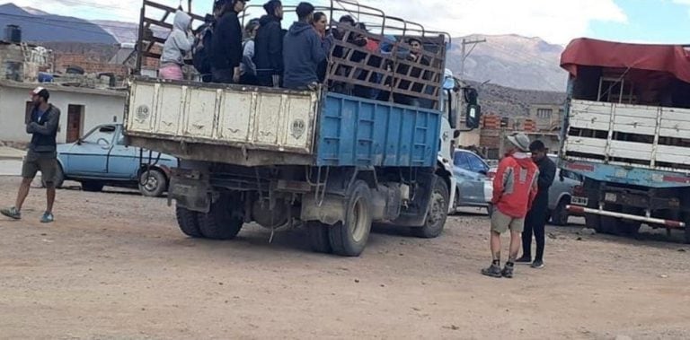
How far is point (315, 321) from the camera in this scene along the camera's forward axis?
7824 mm

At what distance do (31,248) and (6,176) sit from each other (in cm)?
1296

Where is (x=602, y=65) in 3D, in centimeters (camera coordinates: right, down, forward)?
(434, -177, 1638)

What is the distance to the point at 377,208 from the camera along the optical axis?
487 inches

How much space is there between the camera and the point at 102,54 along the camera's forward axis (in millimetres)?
73312

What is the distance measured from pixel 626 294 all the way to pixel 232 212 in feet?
15.6

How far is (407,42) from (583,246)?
4744 mm

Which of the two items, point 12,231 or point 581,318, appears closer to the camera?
point 581,318

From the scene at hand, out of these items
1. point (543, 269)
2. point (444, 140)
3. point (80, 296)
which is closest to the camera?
point (80, 296)

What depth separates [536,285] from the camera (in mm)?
10781

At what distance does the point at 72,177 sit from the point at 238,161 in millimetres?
9783

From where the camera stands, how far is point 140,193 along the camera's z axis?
65.2 ft

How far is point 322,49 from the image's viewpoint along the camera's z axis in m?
10.6

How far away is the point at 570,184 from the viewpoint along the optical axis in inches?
765

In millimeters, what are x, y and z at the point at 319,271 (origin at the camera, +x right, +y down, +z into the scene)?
(-275, 1091, 10445)

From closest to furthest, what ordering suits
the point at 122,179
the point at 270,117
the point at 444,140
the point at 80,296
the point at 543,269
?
the point at 80,296, the point at 270,117, the point at 543,269, the point at 444,140, the point at 122,179

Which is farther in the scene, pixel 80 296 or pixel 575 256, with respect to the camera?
pixel 575 256

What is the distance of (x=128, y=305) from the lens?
7.80 m

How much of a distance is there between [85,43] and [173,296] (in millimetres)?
74703

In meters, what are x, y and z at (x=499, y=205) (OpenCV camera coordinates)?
(1.77, 0.41, 11.12)

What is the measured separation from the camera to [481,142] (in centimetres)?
5025

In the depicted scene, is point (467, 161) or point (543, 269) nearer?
point (543, 269)

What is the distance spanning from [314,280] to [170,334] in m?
3.01
